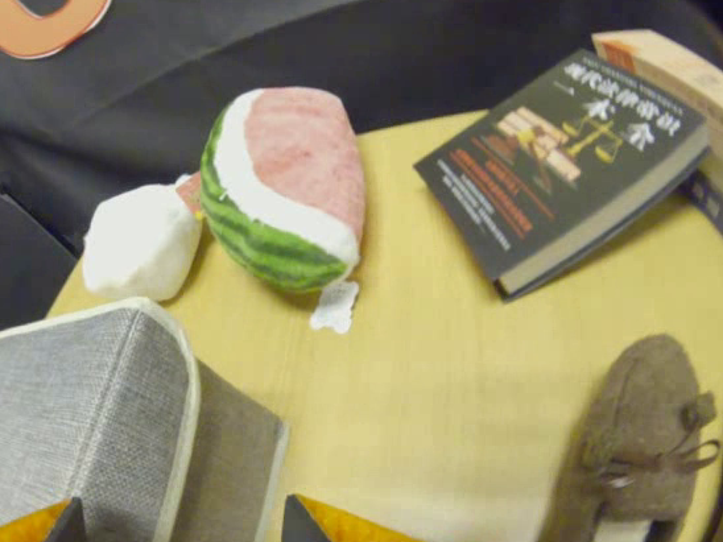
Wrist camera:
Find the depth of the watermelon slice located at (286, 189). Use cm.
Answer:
33.2 cm
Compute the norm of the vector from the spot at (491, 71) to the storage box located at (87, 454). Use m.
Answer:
0.712 m
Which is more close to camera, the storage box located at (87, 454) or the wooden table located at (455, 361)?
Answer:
The storage box
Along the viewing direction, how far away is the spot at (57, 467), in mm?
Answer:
112 mm
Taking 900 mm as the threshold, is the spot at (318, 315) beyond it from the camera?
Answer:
No
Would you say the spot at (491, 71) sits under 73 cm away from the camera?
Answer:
Yes
